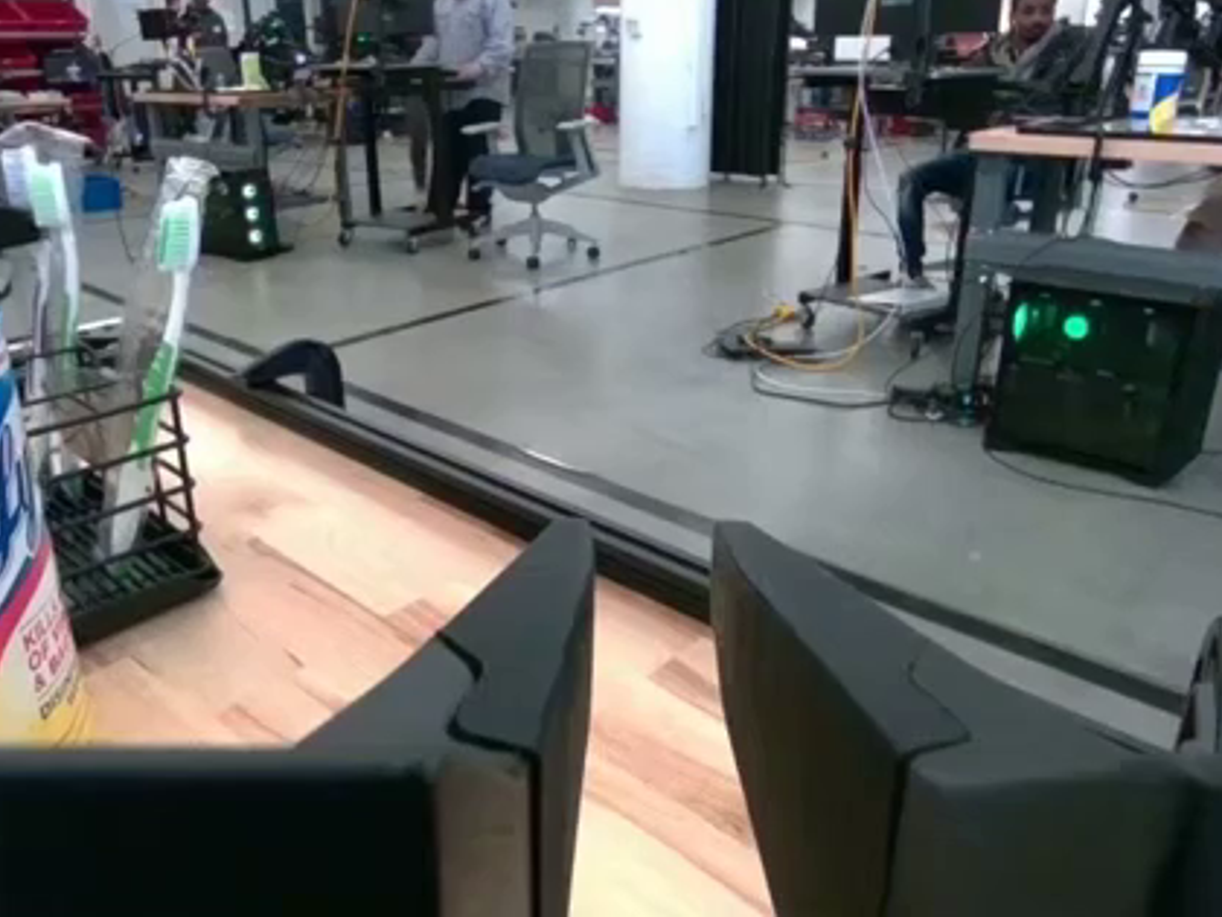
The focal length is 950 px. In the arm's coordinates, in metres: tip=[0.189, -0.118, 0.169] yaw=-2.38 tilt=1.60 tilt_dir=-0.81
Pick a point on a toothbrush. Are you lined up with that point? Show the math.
Toothbrush: pixel (176, 245)
Where the gripper would land if lowered vertically: below the picture
Gap right in the picture: about -0.173 m
Gap up in the picture: about 0.294 m
Picture right, in the arm's axes = (cos(yaw), sin(yaw)) = (cos(-2.38), sin(-2.38)) = (-0.724, -0.690)
Picture up, in the arm's axes = (-sin(yaw), cos(yaw)) = (0.690, -0.724)
Move = gap right * picture right + gap up * picture up = -0.173 * (-0.724, -0.690) + 0.294 * (0.690, -0.724) = (0.328, -0.093) m
Target = tip + move = (0.189, -0.118) + (0.328, -0.093) = (0.517, -0.211) m
Length of the move = sqrt(0.328^2 + (-0.093)^2) = 0.341 m
Lined up (within 0.02 m)? 0.341 >= 0.02, so no
